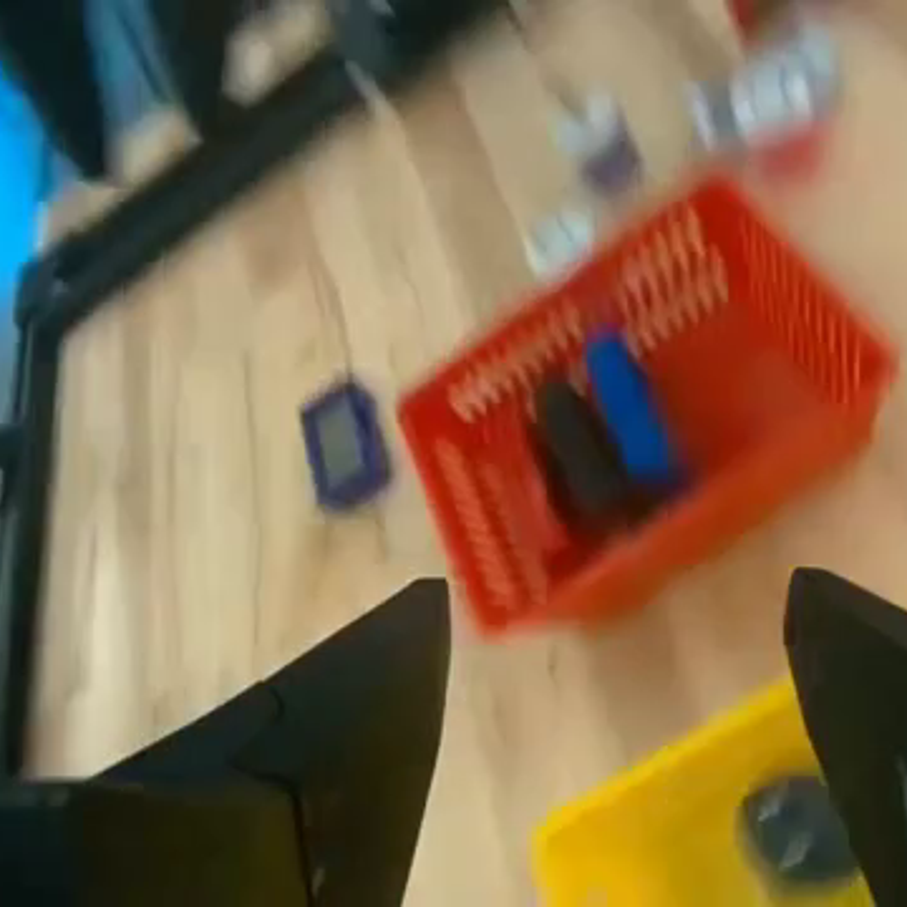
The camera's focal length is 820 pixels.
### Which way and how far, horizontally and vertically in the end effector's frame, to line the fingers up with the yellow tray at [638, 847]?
Right 1.7 centimetres; down 14.5 centimetres

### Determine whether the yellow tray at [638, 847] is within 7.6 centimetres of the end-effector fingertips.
No

